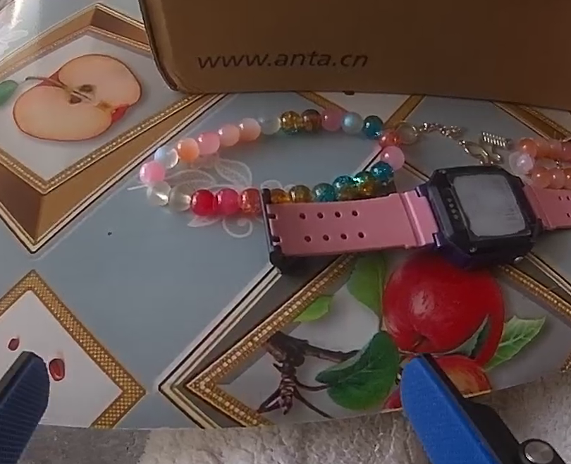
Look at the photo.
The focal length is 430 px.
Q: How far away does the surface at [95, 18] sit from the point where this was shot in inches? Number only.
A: 9.1
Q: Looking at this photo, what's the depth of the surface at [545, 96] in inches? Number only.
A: 8.1
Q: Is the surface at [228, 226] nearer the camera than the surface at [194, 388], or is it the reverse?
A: surface at [194, 388]
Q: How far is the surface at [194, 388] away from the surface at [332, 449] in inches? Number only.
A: 2.3
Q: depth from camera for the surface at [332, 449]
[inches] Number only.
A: 5.9
